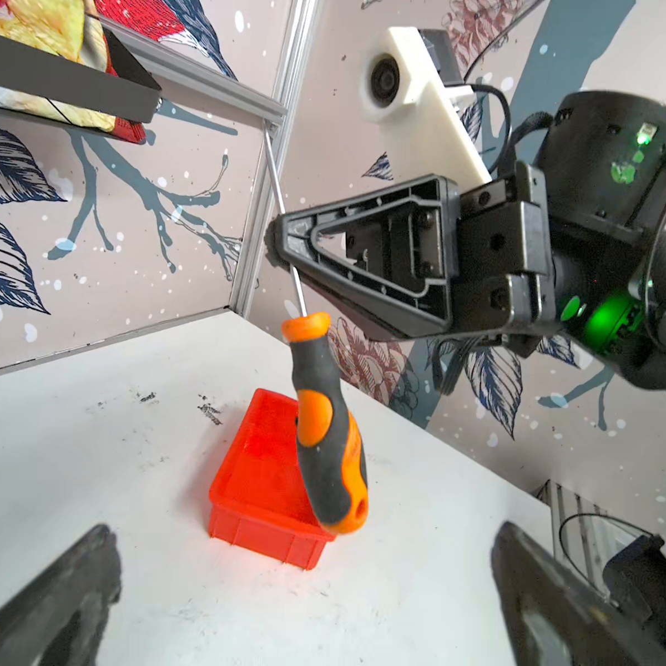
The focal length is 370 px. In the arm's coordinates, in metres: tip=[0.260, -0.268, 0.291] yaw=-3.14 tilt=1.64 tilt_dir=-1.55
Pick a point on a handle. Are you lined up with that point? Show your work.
Handle: at (327, 431)
Where the gripper would land, going straight down: below the image
Error right in the image ~ 0.011 m
Error up in the image ~ 0.045 m
Image right, in the arm's axes = (cos(yaw), sin(yaw)) = (cos(-3.14), sin(-3.14)) = (-1.000, -0.002)
Image up, in the arm's axes = (-sin(yaw), cos(yaw)) = (0.002, -1.000)
Move = error right * image right + error up * image up = 0.011 * (-1.000, -0.002) + 0.045 * (0.002, -1.000) = (-0.011, -0.045) m
Goal = tip + move = (0.260, -0.268) + (-0.011, -0.045) = (0.249, -0.313) m
Length of the move = sqrt((-0.011)**2 + (-0.045)**2) = 0.046 m
Lined up (within 0.02 m)? 0.046 >= 0.02, so no
